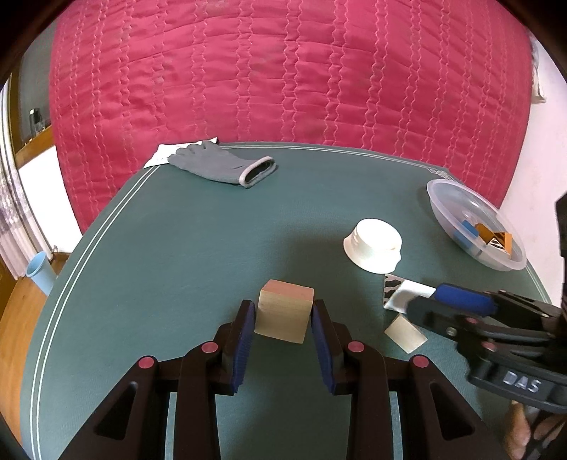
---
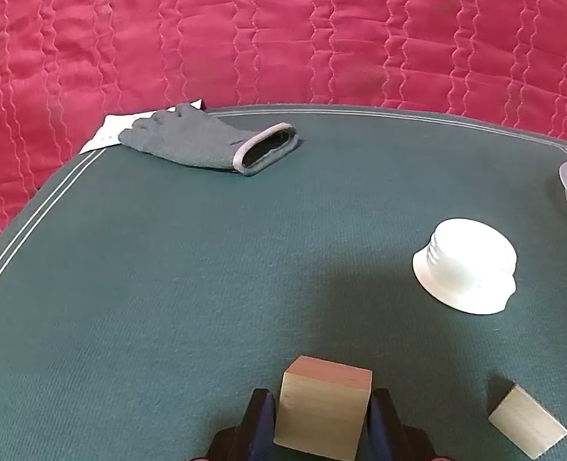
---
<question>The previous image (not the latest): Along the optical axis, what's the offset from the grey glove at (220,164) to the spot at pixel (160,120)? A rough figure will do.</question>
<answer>7 centimetres</answer>
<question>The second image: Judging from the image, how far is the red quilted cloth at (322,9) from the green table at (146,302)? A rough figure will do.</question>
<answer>42 centimetres</answer>
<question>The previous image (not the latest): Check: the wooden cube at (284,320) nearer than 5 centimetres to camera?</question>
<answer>No</answer>
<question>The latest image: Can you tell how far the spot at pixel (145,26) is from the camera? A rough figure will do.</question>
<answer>41 centimetres</answer>
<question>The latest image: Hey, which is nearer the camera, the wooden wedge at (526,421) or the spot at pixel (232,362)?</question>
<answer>The wooden wedge at (526,421)</answer>
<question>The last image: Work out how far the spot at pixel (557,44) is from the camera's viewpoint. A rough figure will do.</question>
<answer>38 centimetres</answer>
